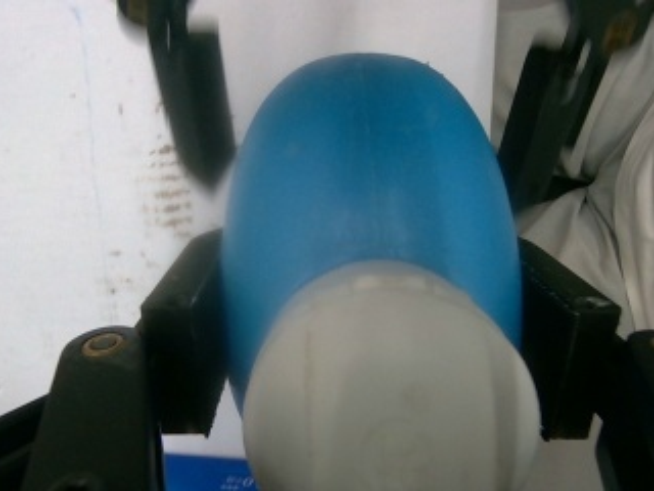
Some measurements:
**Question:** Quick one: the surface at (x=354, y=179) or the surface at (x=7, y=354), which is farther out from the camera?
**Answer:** I think the surface at (x=7, y=354).

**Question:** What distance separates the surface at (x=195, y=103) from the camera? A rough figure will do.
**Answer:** Looks like 11 centimeters.

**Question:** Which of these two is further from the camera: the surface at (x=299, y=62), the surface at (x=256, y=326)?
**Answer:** I think the surface at (x=299, y=62).

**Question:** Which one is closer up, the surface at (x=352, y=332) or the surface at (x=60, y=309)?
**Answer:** It looks like the surface at (x=352, y=332) is nearer.

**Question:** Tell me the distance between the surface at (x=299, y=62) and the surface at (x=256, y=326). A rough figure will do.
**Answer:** Around 29 centimeters, point to point.

